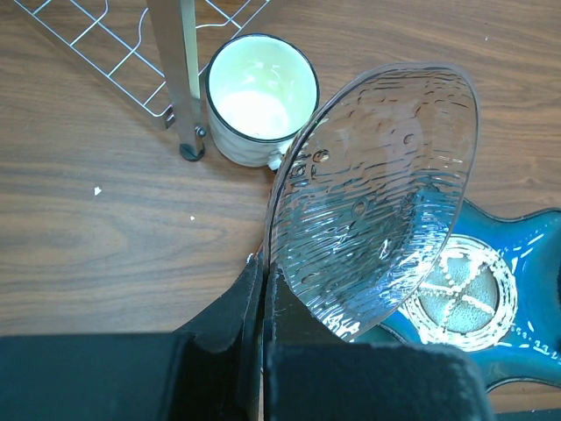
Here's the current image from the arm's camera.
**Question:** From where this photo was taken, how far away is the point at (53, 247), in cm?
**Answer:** That's 29.5 cm.

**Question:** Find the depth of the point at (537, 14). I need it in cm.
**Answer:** Looks like 44.3 cm.

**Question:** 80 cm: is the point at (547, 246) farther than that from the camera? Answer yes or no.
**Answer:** no

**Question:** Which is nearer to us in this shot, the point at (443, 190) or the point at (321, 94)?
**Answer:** The point at (443, 190), by the look of it.

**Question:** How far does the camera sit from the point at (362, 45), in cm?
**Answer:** Looks like 38.5 cm.

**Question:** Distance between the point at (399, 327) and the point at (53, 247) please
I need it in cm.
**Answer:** About 31.5 cm, straight-line.

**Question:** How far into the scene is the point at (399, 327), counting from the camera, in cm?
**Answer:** I'd say 31.0 cm.

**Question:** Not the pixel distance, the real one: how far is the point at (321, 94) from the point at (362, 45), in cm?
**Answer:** Estimated: 8.2 cm.

